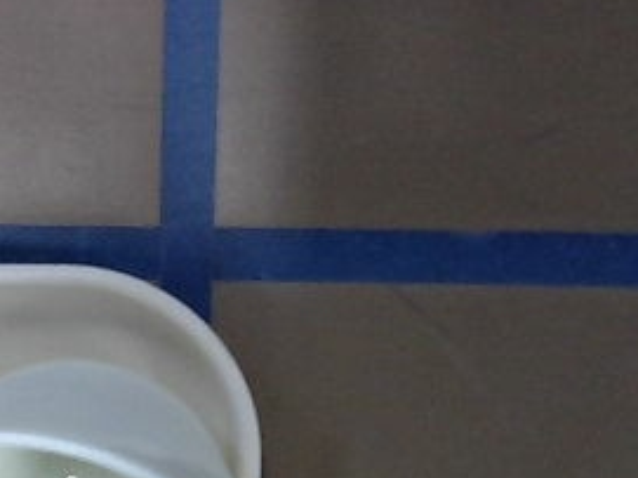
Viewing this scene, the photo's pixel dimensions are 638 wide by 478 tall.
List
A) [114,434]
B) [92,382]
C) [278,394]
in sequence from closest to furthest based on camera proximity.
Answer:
[114,434], [92,382], [278,394]

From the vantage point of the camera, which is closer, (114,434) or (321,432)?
(114,434)

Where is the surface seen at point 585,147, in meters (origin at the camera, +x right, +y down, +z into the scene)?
(0.047, -0.016, 0.205)

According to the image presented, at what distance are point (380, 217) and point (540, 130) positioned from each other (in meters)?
0.032

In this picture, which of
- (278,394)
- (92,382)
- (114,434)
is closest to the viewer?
(114,434)

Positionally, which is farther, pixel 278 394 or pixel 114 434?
pixel 278 394

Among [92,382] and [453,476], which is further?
[453,476]

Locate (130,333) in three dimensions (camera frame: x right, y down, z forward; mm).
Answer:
(-34, 17, 197)

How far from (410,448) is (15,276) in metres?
0.081

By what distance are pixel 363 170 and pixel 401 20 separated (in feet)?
0.087

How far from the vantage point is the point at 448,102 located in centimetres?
20.2

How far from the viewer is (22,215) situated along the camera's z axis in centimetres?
19.7

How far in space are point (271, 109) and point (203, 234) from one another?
0.025 metres

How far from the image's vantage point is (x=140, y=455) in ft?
0.429

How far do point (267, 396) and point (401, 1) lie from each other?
0.075m

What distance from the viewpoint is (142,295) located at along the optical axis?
19.2 cm

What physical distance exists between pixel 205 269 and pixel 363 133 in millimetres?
38

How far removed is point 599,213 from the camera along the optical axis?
0.207 metres

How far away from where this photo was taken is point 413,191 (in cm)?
20.4

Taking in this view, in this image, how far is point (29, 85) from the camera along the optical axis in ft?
0.637

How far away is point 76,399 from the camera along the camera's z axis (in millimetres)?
162

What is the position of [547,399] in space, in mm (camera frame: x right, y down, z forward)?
(43, 31, 211)

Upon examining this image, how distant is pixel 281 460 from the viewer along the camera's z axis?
208 millimetres
